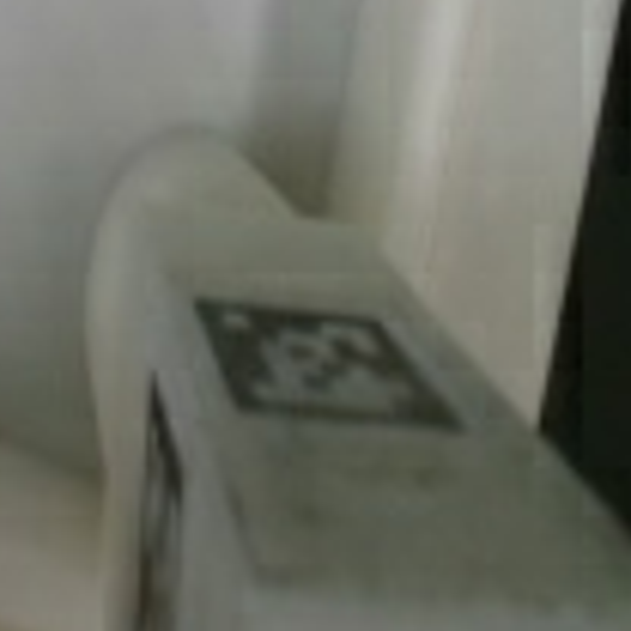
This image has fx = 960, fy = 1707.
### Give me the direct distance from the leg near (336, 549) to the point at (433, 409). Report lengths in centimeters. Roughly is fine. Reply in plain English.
The direct distance between the leg near (336, 549) and the point at (433, 409) works out to 2 cm.

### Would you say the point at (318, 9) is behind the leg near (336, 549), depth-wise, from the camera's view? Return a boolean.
True

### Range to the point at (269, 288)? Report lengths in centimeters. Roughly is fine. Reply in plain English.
From the viewpoint of this photo, the point at (269, 288) is 10 cm away.

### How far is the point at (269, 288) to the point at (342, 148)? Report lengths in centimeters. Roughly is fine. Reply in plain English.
Taking depth into account, the point at (269, 288) and the point at (342, 148) are 6 cm apart.

